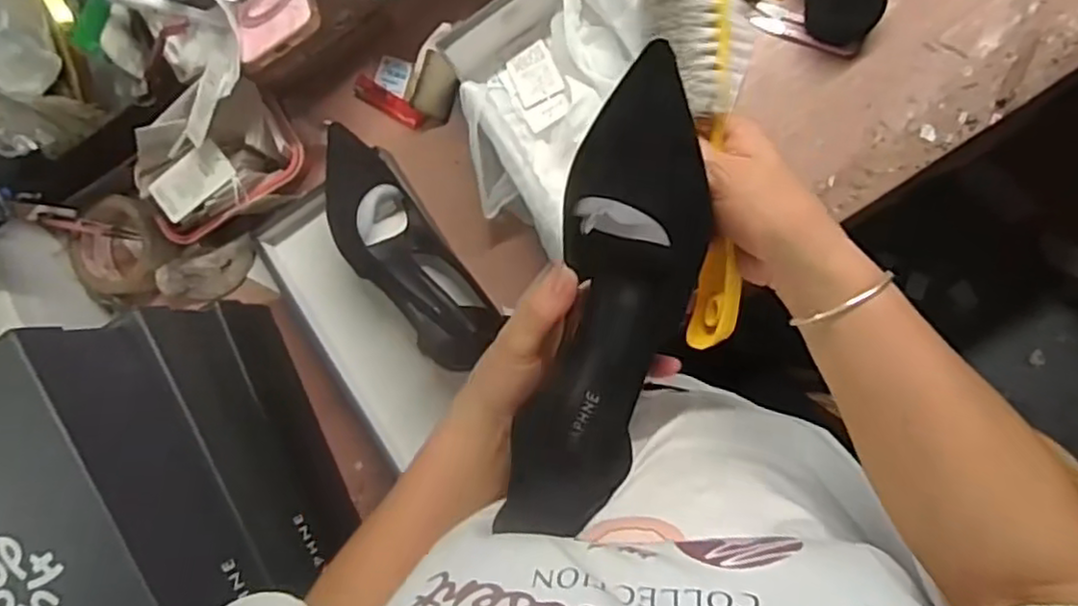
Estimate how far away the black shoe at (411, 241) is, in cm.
65.6
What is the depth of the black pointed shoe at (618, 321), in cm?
36.6
